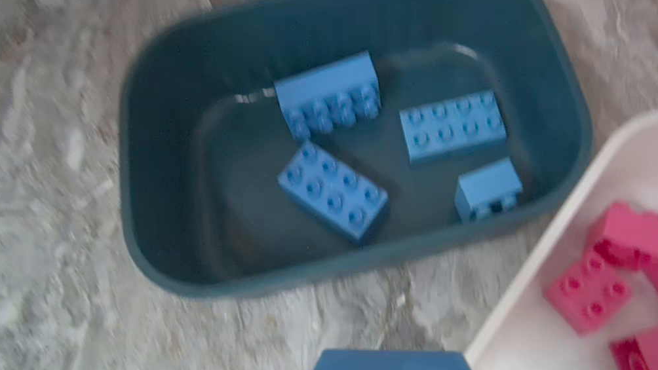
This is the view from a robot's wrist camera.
If one sentence says the pink lego @ column 588, row 295 is not left of centre and another says the pink lego @ column 588, row 295 is not right of centre, which sentence is correct, the second or the first?
the first
To move the pink lego @ column 588, row 295 away from the middle of the image, do I slide it left or right?
right
